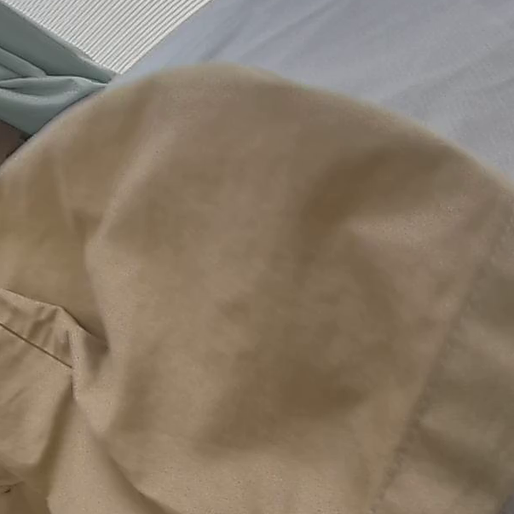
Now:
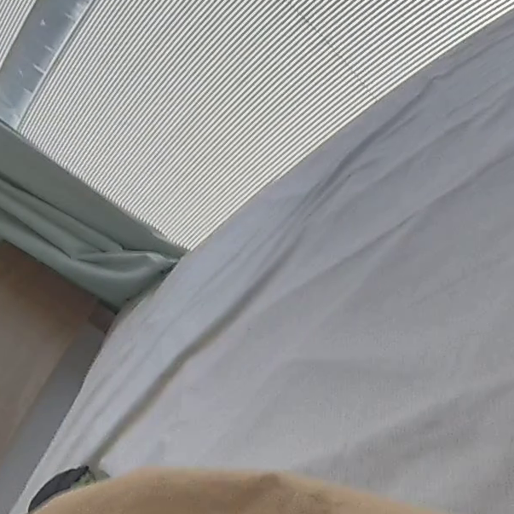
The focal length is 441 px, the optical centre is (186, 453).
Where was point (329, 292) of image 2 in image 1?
[270, 55]
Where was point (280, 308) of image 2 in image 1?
hidden
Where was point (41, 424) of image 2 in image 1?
out of view
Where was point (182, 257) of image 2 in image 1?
[113, 81]
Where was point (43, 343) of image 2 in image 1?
out of view
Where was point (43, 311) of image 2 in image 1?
out of view
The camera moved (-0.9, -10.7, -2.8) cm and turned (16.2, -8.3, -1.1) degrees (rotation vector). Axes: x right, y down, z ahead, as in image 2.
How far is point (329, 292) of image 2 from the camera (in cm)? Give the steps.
In image 1: (270, 55)
Lens distortion: too large to triangulate
Estimated depth ≈ 43.9 cm
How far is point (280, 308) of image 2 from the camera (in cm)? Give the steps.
In image 1: hidden, so can't triangulate
Estimated depth ≈ 51.1 cm
